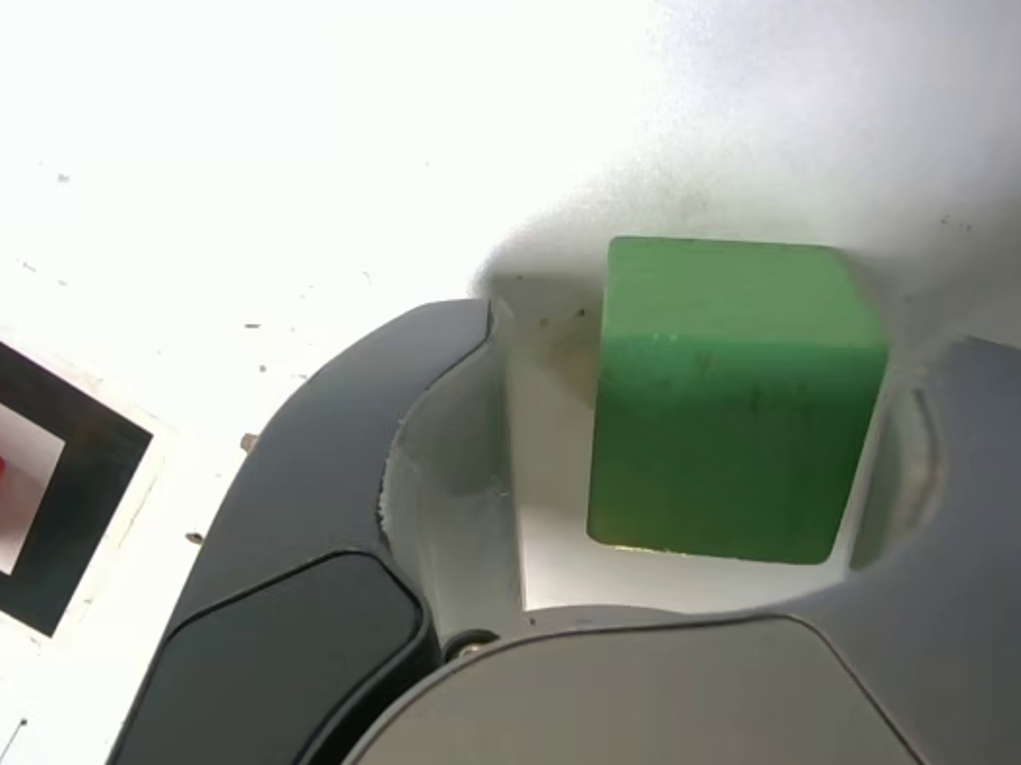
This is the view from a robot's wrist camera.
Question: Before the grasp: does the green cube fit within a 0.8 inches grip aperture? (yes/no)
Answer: no

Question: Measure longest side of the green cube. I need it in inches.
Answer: 2.1 inches

